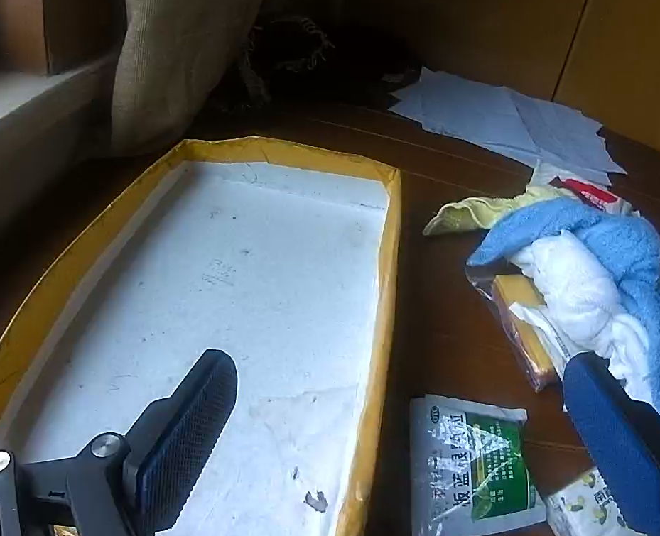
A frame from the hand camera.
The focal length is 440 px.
> Length of the straight line joining the spot at (192, 529) and the table at (450, 367)? No need to be exact. Say it as you would aloud.
One hundred fifty-seven millimetres
> State how much farther from the camera the spot at (183, 89) is than the table at (450, 367). No need to be exact. Say it as you would aloud.
One hundred millimetres
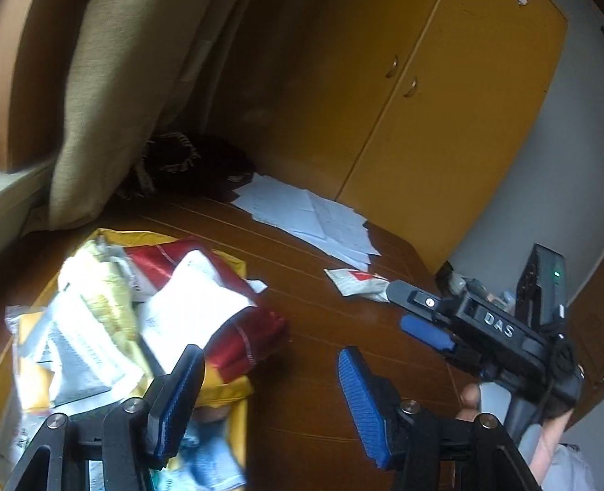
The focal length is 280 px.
> Length of the straight line joining the spot at (497, 224) and the yellow tray at (239, 431)? No need to be exact. Say it as you would aloud.
One thousand eight hundred fifty-five millimetres
> State how much farther from the camera the spot at (497, 224) is than the spot at (350, 166). No need to be exact. Say it as you would aloud.
Seven hundred forty-six millimetres
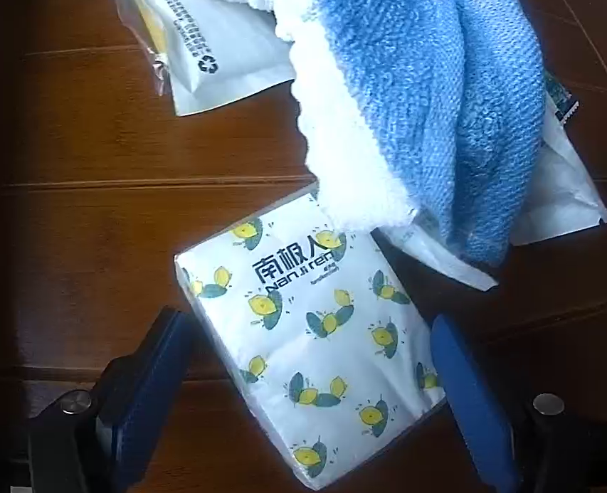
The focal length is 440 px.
> Length of the straight line joining the lemon-print tissue pack at (317, 350) and the spot at (368, 484)? No need to be exact. Say it as you would aloud.
Fifty-two millimetres
> State how much farther from the camera the spot at (586, 85) is than the spot at (436, 304). No need to be exact. Say it as you would aloud.
Seventy millimetres
